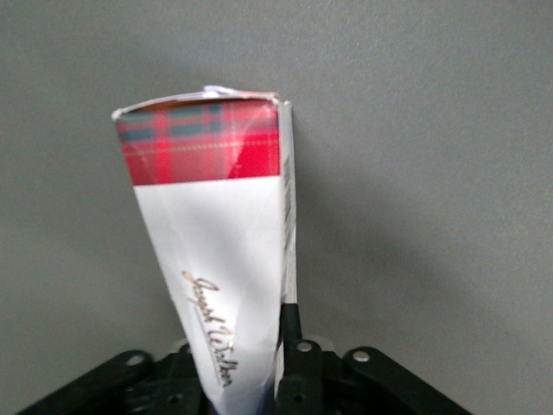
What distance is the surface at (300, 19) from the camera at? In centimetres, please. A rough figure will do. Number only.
16
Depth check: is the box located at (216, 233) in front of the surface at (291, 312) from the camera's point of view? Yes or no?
yes
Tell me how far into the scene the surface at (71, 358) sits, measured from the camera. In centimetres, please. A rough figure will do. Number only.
23
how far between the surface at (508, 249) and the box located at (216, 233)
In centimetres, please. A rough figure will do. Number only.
17
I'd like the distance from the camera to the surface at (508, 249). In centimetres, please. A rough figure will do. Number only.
18
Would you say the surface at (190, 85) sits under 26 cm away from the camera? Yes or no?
yes
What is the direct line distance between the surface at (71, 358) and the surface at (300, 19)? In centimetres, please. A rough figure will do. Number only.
26
